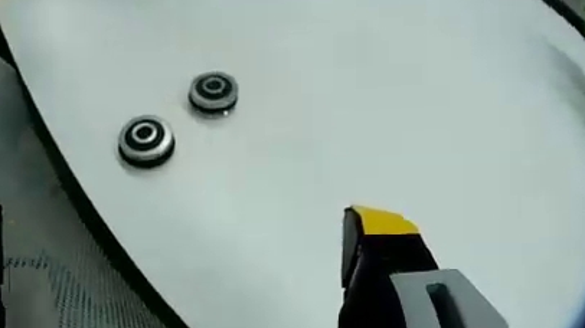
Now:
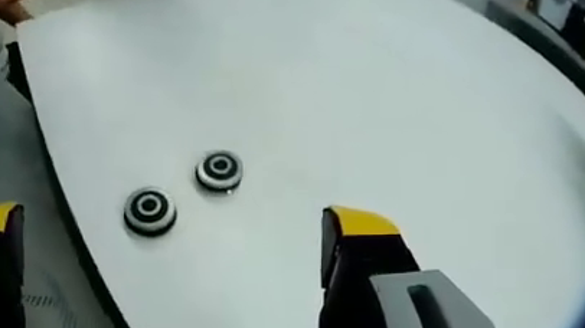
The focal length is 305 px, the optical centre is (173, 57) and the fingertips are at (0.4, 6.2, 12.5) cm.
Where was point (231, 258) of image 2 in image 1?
[237, 182]
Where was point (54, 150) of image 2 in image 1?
[39, 100]
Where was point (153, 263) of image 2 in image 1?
[153, 197]
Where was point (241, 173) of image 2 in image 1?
[236, 92]
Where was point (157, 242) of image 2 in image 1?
[155, 172]
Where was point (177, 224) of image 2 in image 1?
[175, 152]
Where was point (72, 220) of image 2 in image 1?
[63, 164]
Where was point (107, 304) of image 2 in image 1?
[106, 240]
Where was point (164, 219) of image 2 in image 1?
[161, 146]
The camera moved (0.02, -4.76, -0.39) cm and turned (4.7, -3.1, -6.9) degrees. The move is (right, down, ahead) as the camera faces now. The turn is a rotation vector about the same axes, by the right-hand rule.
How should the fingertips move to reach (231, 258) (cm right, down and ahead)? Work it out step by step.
In image 1: (237, 182)
Lens distortion: too large to triangulate
Depth by eye ≈ 20.4 cm
Right of the camera ≈ 4.6 cm
Down from the camera ≈ 16.1 cm
Offset = (right, down, depth) - fingertips = (4.6, 16.1, 20.4) - (0.4, 6.2, 12.5) = (4.2, 9.9, 7.9) cm
If I closed now, would that point be between the fingertips? no
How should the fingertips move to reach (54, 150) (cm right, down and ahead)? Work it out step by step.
In image 1: (39, 100)
Lens distortion: too large to triangulate
Depth by eye ≈ 30.4 cm
Right of the camera ≈ -13.1 cm
Down from the camera ≈ 10.1 cm
Offset = (right, down, depth) - fingertips = (-13.1, 10.1, 30.4) - (0.4, 6.2, 12.5) = (-13.5, 3.9, 17.9) cm
If I closed now, would that point be between the fingertips? no
